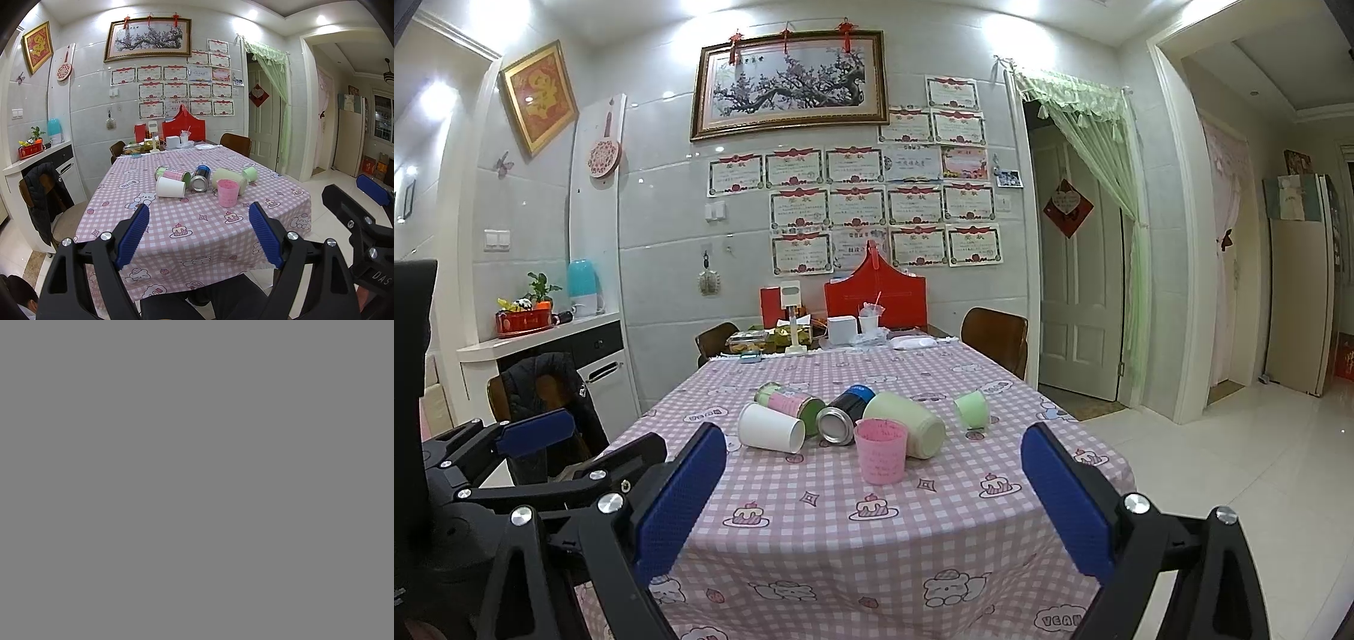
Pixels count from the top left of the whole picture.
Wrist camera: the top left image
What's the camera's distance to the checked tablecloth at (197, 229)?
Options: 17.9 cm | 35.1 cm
35.1 cm
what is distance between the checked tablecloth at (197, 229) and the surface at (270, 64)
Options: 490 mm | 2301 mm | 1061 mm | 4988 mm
2301 mm
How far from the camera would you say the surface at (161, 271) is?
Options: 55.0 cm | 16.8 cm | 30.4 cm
30.4 cm
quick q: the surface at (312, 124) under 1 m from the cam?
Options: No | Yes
No
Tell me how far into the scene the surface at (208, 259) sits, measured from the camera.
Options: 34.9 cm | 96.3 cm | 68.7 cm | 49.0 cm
34.9 cm
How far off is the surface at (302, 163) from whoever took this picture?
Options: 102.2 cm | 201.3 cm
201.3 cm
